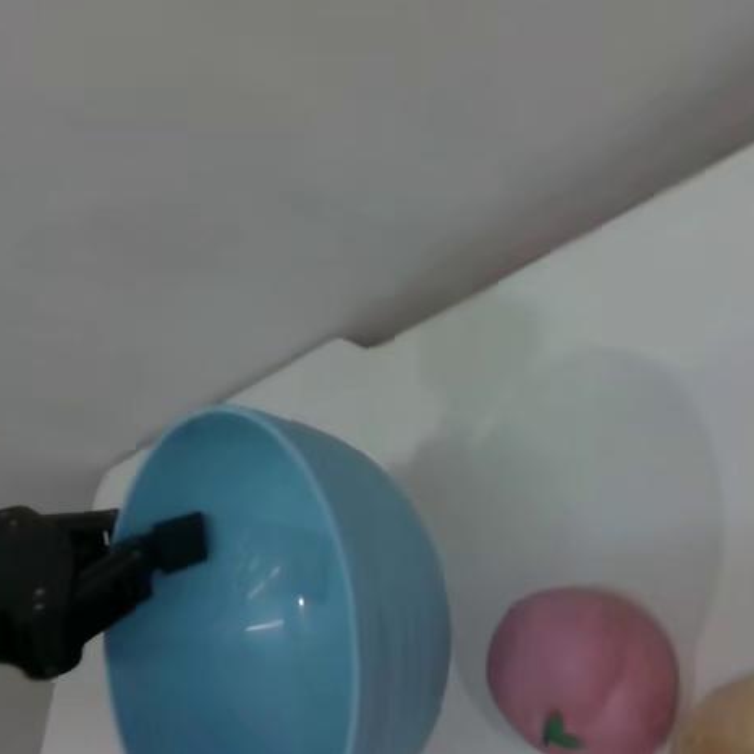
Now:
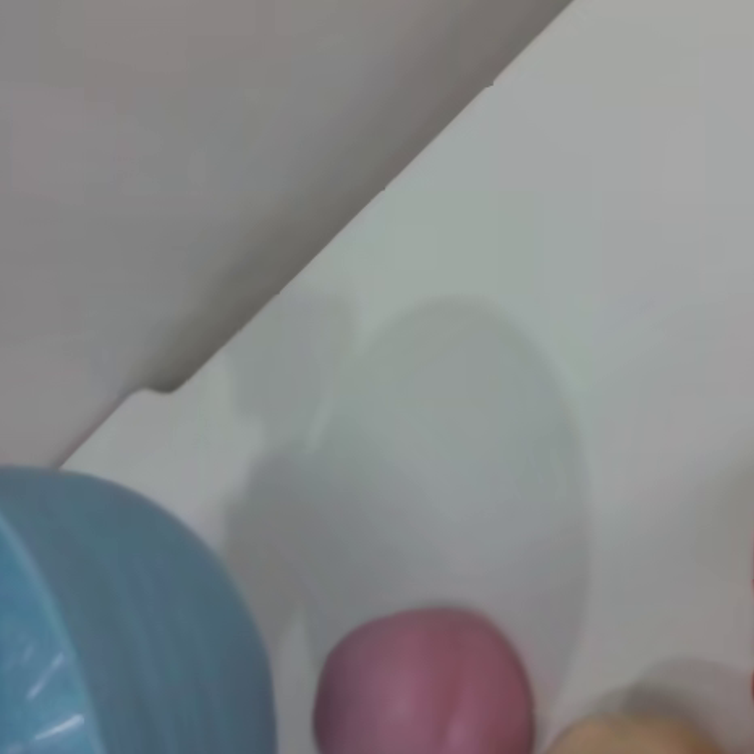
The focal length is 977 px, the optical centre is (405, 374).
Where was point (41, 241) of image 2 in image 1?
[303, 201]
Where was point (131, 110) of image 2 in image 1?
[417, 111]
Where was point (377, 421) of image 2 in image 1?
[570, 421]
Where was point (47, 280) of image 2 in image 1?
[296, 233]
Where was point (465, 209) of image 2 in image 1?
[694, 255]
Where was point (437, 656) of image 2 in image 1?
[607, 634]
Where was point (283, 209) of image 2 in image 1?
[514, 212]
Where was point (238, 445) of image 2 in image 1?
[428, 410]
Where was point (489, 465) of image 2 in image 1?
[673, 484]
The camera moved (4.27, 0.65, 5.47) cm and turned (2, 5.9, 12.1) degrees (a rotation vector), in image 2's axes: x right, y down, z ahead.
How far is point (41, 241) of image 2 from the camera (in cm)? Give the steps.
In image 1: (303, 201)
Lens distortion: small
With the camera's turn undone = (303, 201) rotated by (-2, -5.9, -12.1) degrees = (170, 269)
Disparity in x = 170 - 41 = 129 px
Pixels from centre = 170 - 405 = -235 px
Depth = (focal length * move right - pixels from centre * move ahead) / disparity = (977 * 4.27 - (-235) * 5.47) / 129 = (4171.79 - (-1285.45)) / 129 = 5457.24 / 129 = 42.3 cm
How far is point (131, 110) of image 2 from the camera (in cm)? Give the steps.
In image 1: (417, 111)
Lens distortion: small
With the camera's turn undone = (417, 111) rotated by (-2, -5.9, -12.1) degrees = (265, 159)
Disparity in x = 265 - 131 = 134 px
Pixels from centre = 265 - 405 = -140 px
Depth = (focal length * move right - pixels from centre * move ahead) / disparity = (977 * 4.27 - (-140) * 5.47) / 134 = (4171.79 - (-765.8)) / 134 = 4937.59 / 134 = 36.8 cm
